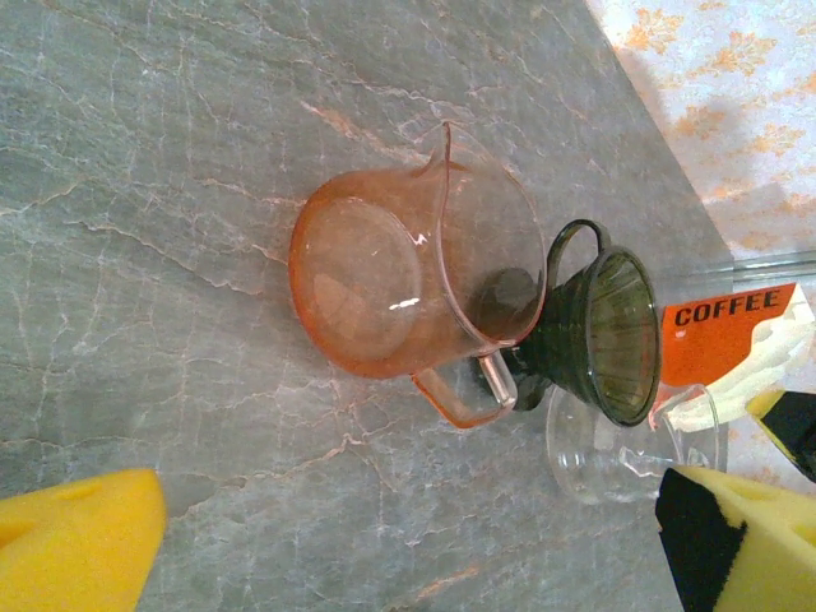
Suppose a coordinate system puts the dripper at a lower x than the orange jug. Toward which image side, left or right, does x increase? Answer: Left
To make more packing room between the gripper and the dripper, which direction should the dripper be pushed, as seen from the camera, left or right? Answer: Right
